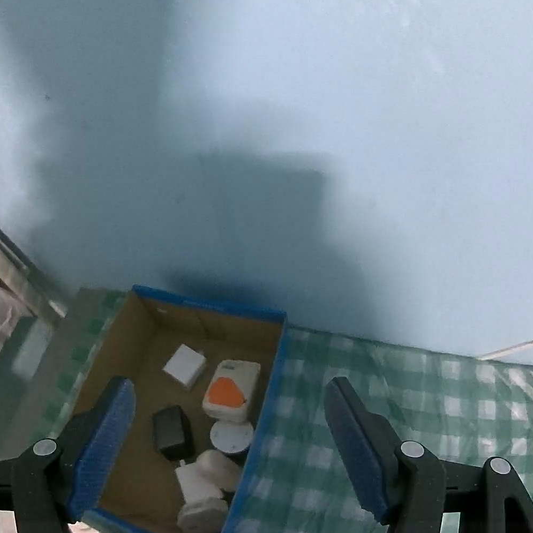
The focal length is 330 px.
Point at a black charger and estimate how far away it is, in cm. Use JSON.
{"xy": [172, 430], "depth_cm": 40.0}
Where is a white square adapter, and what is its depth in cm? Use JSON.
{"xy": [185, 367], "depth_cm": 47.4}
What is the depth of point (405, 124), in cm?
21.0
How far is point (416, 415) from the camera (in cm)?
40.1
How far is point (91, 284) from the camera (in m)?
0.622
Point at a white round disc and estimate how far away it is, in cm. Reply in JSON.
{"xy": [231, 438], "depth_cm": 39.9}
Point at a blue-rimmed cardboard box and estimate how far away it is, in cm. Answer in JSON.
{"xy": [209, 305], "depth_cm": 43.7}
